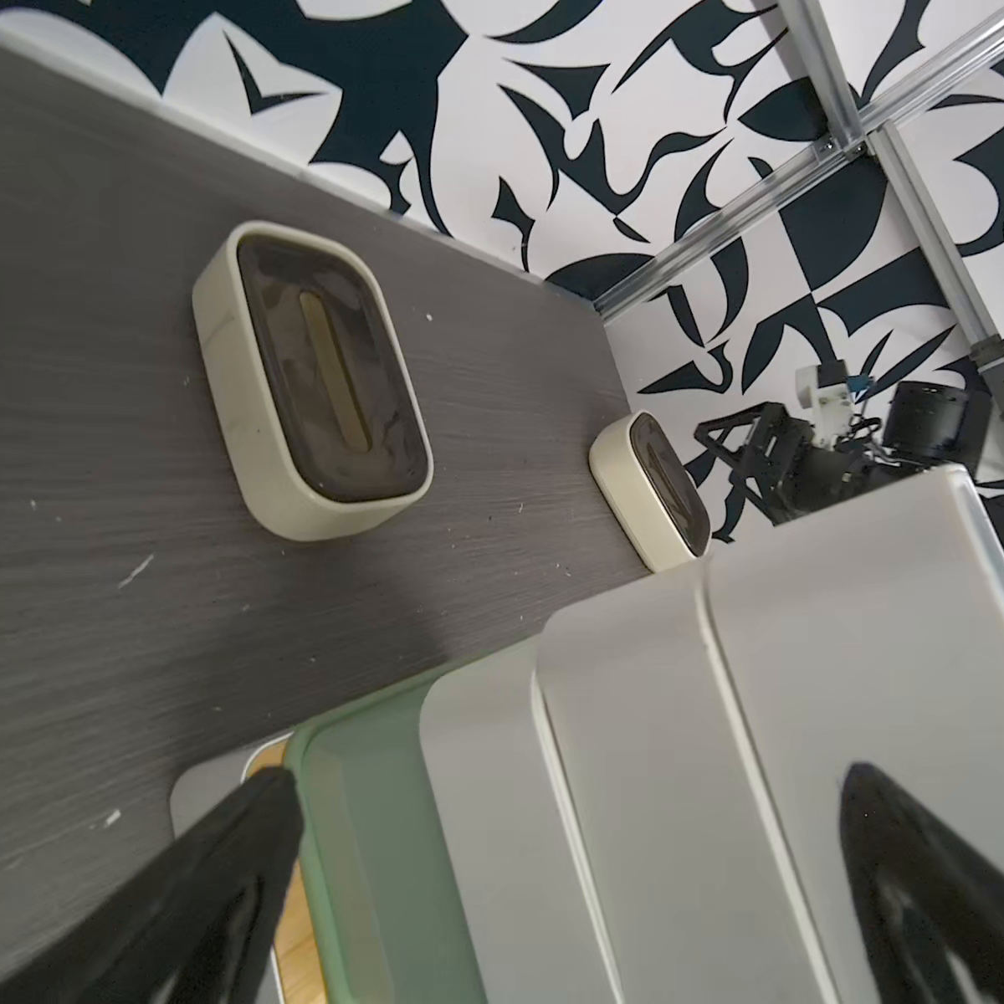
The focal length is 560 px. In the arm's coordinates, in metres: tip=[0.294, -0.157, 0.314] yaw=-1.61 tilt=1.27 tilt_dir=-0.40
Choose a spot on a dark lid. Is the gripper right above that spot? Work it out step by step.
Dark lid: at (336, 381)
Going straight down, the gripper lands at: (68, 883)
Gap right in the image ~ 0.022 m
Gap up in the image ~ 0.268 m
Image right, in the arm's axes = (cos(yaw), sin(yaw)) = (cos(-1.61), sin(-1.61)) = (-0.039, -0.999)
Image up, in the arm's axes = (-sin(yaw), cos(yaw)) = (0.999, -0.039)
Move = gap right * image right + gap up * image up = 0.022 * (-0.039, -0.999) + 0.268 * (0.999, -0.039) = (0.267, -0.032) m
New position = tip + move = (0.294, -0.157) + (0.267, -0.032) = (0.561, -0.189) m
Distance to move = sqrt(0.267**2 + (-0.032)**2) = 0.269 m
Lined up (within 0.02 m)? 0.269 >= 0.02, so no
